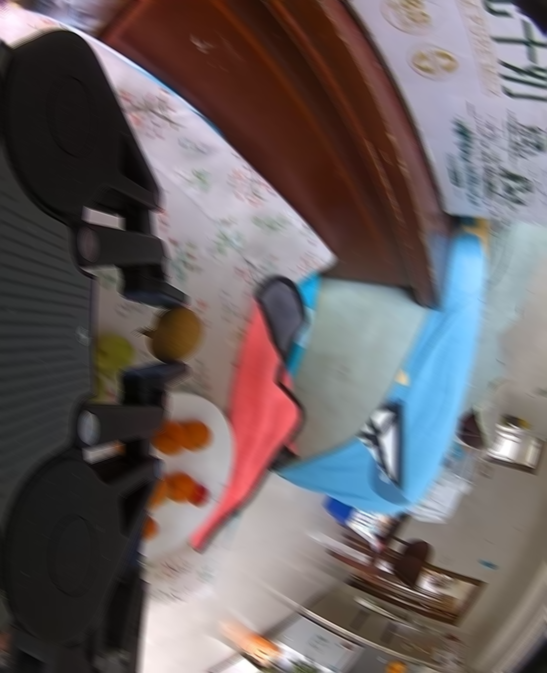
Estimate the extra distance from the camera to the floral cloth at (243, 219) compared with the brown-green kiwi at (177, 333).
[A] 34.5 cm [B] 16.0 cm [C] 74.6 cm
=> B
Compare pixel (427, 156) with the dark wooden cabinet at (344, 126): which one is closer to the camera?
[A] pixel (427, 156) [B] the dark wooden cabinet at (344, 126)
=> B
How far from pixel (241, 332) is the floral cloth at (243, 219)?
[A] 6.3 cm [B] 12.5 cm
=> B
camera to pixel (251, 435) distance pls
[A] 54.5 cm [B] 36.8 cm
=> B
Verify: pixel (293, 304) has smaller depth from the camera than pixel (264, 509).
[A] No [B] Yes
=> B
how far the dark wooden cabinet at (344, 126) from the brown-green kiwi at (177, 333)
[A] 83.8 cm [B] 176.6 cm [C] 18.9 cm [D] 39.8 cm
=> C
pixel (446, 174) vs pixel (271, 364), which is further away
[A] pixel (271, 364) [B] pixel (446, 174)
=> A
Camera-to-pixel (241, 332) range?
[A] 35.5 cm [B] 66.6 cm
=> A
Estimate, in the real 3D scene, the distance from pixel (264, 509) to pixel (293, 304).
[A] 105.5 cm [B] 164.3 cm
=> A
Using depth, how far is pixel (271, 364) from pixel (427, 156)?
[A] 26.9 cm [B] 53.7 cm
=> A
